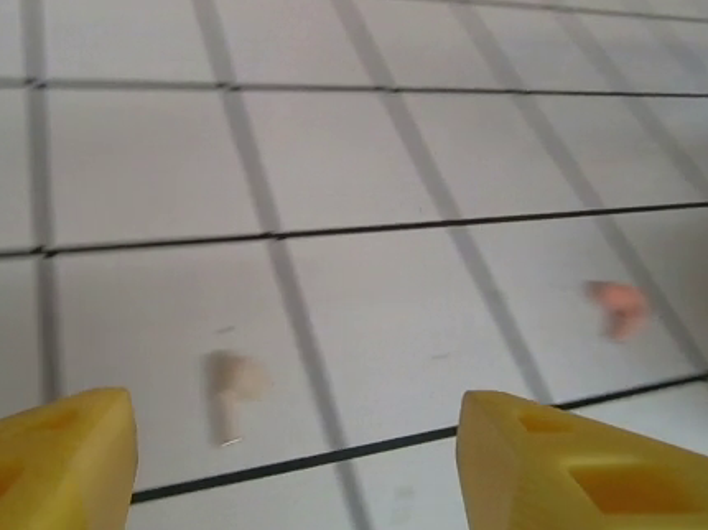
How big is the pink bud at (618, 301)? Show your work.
Physical size ≈ 2.8 cm
Edge pixels: (610, 282), (633, 333)
Size in pixels = √((633 - 610)² + (333 - 282)²) = 56 px
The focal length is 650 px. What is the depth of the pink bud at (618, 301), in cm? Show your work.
Depth = focal length × physical size / size in pixels = 650 × 2.8 / 56 = 32.5 cm
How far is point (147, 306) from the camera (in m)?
0.260
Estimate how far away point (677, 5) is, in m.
0.592
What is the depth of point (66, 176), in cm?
29.1
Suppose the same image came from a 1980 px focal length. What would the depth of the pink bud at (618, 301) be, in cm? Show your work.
Depth = focal length × physical size / size in pixels = 1980 × 2.8 / 56 = 99.0 cm
